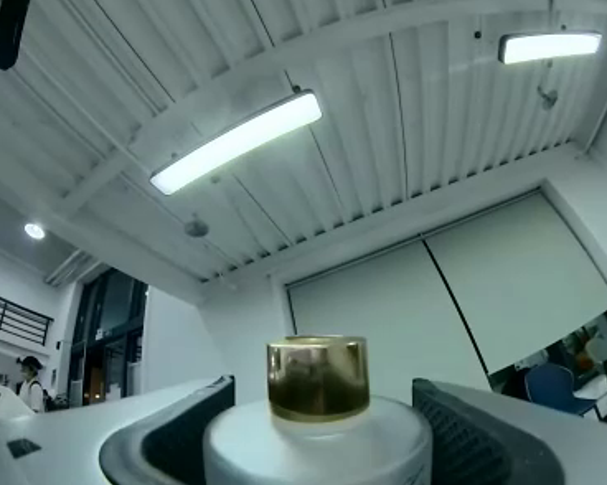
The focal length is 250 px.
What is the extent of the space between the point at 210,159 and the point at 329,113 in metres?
0.92

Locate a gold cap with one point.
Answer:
(319, 378)

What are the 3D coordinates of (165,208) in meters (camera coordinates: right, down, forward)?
(-1.277, -0.321, 2.161)

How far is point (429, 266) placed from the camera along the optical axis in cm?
249.9

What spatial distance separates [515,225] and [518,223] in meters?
0.05

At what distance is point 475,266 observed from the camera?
89.78 inches

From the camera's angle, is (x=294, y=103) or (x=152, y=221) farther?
(x=152, y=221)

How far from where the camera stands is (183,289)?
2975 millimetres

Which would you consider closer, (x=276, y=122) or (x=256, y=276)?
(x=276, y=122)

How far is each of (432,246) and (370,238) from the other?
0.73 meters

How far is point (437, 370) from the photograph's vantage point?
6.399ft

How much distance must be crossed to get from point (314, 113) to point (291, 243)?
5.890 ft

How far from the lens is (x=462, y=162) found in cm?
233.8

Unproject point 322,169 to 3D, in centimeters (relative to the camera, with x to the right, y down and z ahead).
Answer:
(16.5, -65.8, 217.2)

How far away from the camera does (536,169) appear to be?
2.24m

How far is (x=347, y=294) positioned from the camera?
2724mm

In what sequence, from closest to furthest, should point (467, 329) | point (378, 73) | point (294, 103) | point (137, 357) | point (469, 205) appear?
1. point (294, 103)
2. point (378, 73)
3. point (467, 329)
4. point (469, 205)
5. point (137, 357)

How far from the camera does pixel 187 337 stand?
3.09 m
